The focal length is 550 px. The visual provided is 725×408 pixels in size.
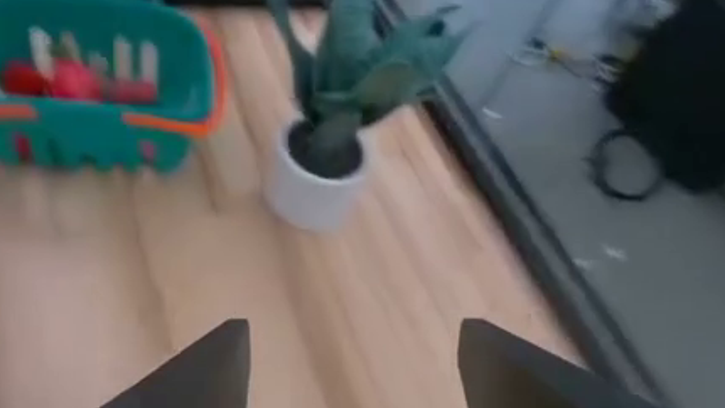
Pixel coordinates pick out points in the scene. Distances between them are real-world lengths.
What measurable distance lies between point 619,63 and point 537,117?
30.59 inches

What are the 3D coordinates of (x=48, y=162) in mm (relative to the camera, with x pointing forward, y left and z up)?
(484, 291, 39)

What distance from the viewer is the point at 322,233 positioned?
560 mm

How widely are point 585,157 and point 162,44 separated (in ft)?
6.730

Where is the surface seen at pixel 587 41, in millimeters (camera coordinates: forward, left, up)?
(2913, -1119, 810)

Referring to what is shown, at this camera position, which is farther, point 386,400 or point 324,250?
point 324,250

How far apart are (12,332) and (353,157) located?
33.1 centimetres

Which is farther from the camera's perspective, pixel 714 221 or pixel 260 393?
pixel 714 221

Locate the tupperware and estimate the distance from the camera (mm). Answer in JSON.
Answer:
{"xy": [80, 88], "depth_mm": 525}

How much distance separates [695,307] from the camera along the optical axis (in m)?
1.989

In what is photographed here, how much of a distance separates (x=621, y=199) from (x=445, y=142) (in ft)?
5.680

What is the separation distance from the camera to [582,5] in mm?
3135

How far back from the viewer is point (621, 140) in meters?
2.409

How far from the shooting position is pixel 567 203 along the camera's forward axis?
82.56 inches

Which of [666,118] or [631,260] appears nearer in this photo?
[631,260]

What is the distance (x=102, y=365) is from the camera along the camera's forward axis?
0.406 metres

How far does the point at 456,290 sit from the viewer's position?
0.573 metres

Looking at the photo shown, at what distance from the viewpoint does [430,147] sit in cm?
69.9
